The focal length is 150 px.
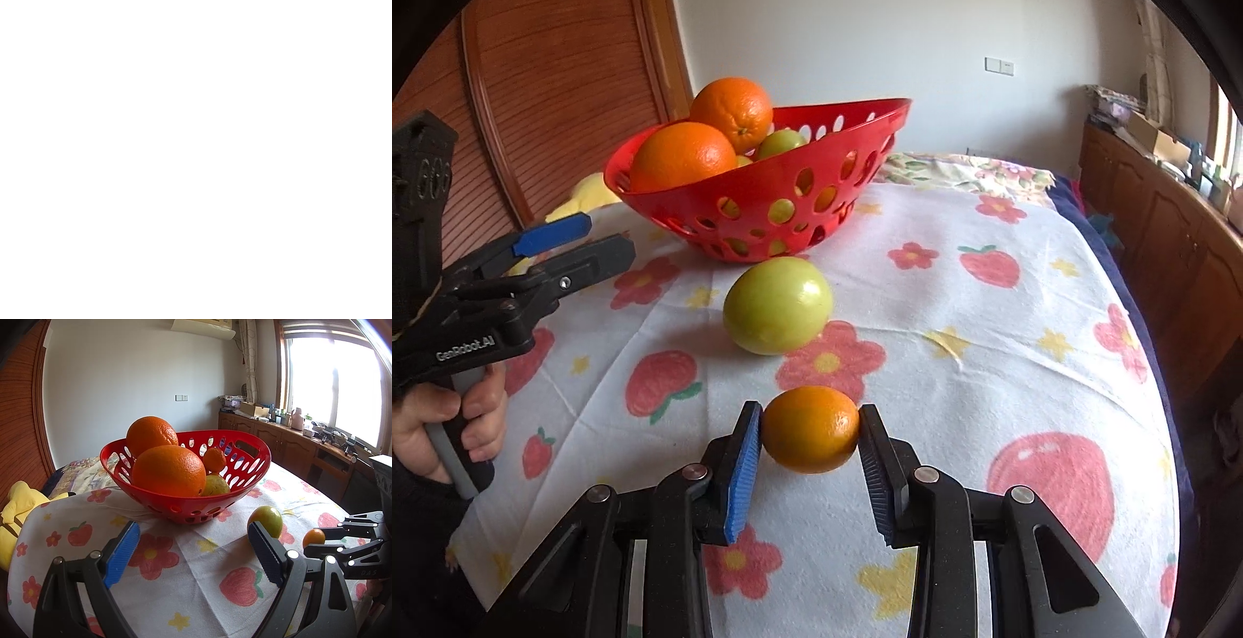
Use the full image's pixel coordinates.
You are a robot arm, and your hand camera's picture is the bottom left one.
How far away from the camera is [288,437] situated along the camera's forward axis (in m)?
1.147

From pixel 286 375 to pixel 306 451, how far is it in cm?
113.9

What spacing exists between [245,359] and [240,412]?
0.856 meters

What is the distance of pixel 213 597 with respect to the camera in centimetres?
12.0

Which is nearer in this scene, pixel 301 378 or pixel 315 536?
pixel 315 536

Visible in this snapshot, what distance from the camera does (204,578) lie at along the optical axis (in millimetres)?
140

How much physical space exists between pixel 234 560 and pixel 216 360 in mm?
2373

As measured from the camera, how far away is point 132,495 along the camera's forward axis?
143 mm

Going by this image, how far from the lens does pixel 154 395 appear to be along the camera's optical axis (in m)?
1.647

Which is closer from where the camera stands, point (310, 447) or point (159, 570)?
point (159, 570)

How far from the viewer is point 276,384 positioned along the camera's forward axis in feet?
4.567

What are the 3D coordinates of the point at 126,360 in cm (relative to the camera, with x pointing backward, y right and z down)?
(-125.0, -83.8, -148.7)

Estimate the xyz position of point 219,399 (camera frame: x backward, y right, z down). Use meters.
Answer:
(-1.958, 0.361, -1.216)

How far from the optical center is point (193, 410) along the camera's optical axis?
194.6 centimetres

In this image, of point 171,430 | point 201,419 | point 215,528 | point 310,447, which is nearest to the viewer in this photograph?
point 215,528

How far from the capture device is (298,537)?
17.9cm

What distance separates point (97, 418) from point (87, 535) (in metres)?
1.908
